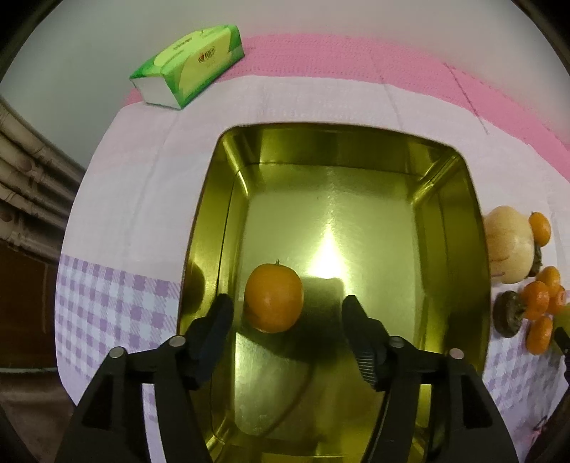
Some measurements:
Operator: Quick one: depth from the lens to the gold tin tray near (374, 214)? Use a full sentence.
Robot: From where the picture was taken, the gold tin tray near (374, 214) is about 15.5 cm away.
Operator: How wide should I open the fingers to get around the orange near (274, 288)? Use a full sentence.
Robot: The span of the orange near (274, 288) from edge to edge is 3.4 cm.
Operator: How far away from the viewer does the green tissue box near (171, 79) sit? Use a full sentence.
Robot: Along the camera's viewing axis, the green tissue box near (171, 79) is 16.8 cm out.
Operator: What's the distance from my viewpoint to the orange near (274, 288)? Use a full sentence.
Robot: In camera coordinates, the orange near (274, 288) has a depth of 11.5 cm.
